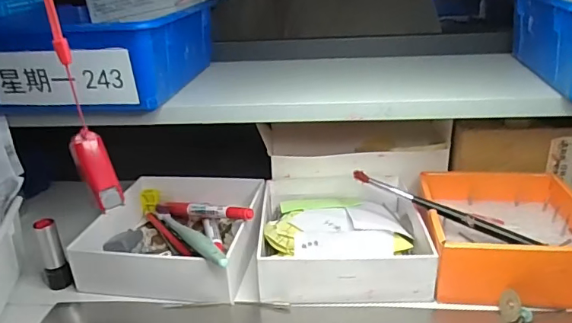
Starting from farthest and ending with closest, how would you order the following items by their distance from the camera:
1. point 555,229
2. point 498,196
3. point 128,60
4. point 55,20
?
point 498,196 → point 555,229 → point 128,60 → point 55,20

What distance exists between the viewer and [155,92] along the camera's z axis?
0.339 m

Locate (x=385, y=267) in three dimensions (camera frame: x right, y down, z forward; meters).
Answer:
(0.072, 0.077, 0.336)

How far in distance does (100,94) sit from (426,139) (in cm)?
33.6

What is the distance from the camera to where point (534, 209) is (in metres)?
0.406

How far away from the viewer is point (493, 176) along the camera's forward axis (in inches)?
16.83

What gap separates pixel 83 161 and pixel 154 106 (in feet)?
0.303

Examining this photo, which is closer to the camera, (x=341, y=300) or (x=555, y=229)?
(x=341, y=300)

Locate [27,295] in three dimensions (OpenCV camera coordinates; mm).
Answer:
(-209, 108, 374)

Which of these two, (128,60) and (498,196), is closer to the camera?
(128,60)

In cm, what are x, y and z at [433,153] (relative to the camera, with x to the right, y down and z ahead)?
(14.4, -0.8, 45.2)

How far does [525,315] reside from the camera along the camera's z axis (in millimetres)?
316

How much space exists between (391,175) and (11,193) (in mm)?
333

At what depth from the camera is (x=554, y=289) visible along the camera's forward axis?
12.99 inches

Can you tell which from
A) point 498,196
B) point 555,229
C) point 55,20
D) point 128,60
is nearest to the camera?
point 55,20

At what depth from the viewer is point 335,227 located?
0.403 m

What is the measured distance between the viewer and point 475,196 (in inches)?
16.79

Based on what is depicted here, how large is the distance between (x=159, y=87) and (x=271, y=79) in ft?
0.421

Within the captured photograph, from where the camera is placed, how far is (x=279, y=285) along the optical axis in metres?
0.343

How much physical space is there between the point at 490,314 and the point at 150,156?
586 millimetres

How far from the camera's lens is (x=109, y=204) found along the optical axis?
10.43 inches

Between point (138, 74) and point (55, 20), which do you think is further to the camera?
point (138, 74)

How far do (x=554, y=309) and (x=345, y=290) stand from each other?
148mm
